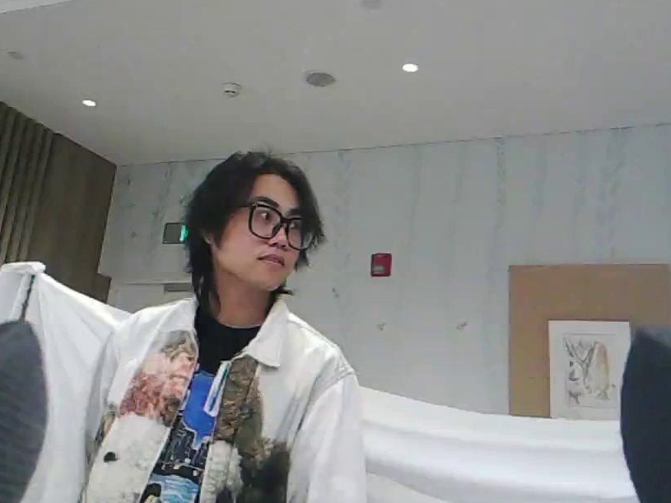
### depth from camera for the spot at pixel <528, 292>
3.78 meters.

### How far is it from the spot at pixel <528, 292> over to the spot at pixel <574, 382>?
0.49 meters.

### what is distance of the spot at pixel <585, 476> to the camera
1.19 meters.

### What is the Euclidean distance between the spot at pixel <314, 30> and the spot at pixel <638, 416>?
3.35 meters.

